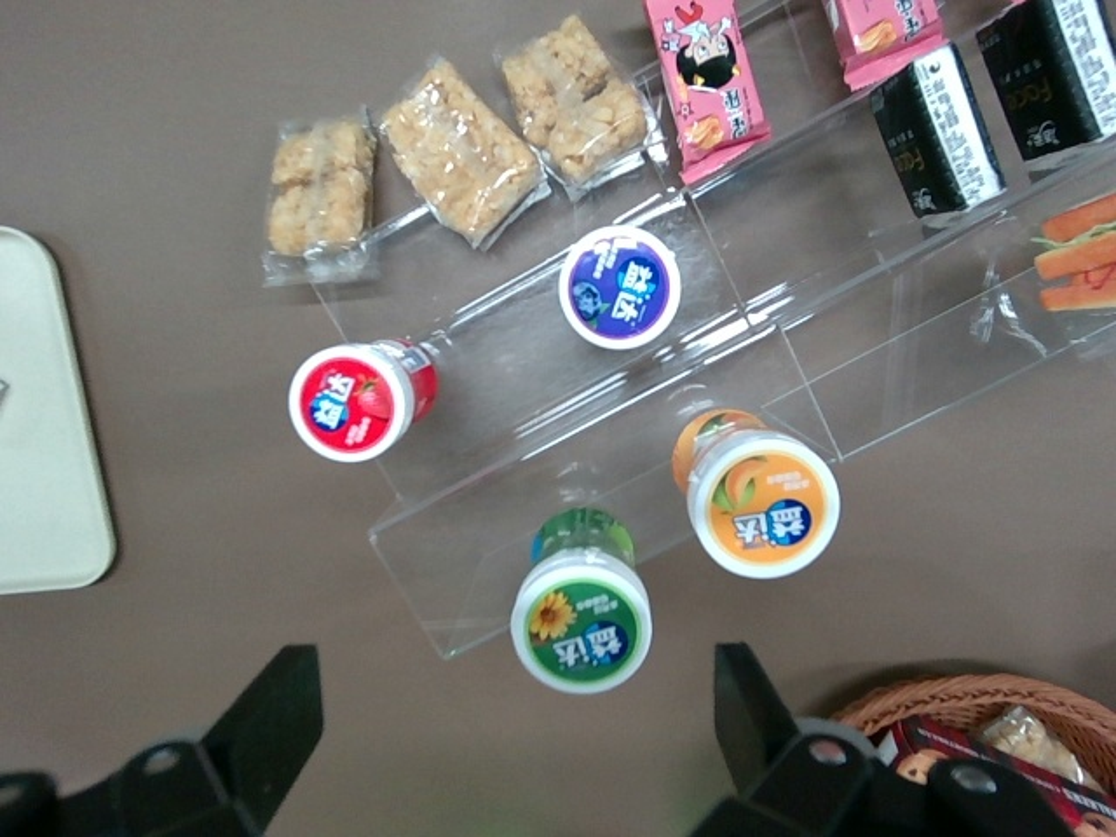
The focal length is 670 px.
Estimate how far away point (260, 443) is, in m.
0.490
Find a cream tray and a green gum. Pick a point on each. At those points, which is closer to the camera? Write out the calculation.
Cream tray: pixel (46, 436), depth ≈ 49.2 cm
Green gum: pixel (579, 623), depth ≈ 25.8 cm
Depths: 25.8 < 49.2
Answer: green gum
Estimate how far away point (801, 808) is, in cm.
8.3
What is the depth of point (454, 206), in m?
0.417
